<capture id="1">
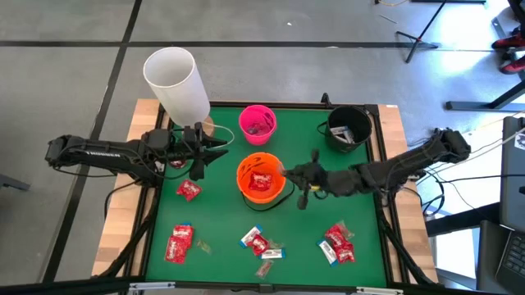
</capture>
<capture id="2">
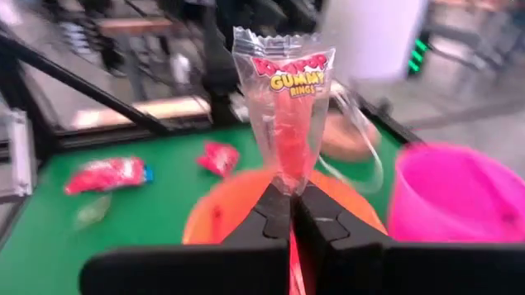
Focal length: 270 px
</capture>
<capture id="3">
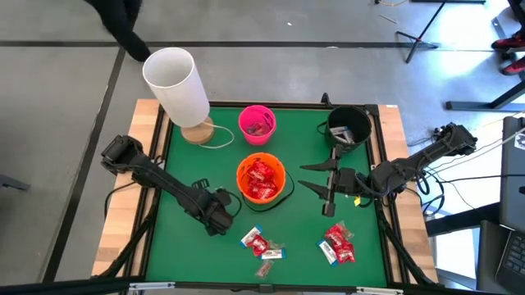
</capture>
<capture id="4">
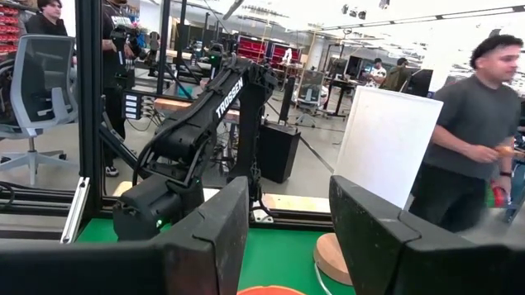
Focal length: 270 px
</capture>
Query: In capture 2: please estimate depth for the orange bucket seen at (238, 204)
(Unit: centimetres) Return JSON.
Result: {"answer_cm": 30.1}
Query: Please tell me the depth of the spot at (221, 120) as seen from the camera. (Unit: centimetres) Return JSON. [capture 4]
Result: {"answer_cm": 41.5}
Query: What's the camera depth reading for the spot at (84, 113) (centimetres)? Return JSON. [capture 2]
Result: {"answer_cm": 68.2}
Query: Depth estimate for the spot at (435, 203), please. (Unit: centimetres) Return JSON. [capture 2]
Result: {"answer_cm": 40.4}
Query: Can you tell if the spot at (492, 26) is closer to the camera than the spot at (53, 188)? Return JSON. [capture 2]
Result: {"answer": false}
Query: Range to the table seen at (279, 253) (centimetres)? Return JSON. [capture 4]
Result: {"answer_cm": 63.9}
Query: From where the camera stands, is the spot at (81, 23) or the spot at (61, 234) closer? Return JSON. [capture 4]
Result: {"answer": "spot at (81, 23)"}
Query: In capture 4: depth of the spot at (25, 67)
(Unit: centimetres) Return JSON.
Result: {"answer_cm": 167.2}
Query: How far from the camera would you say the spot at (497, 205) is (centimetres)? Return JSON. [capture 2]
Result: {"answer_cm": 34.1}
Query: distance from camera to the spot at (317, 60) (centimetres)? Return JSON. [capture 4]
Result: {"answer_cm": 491.2}
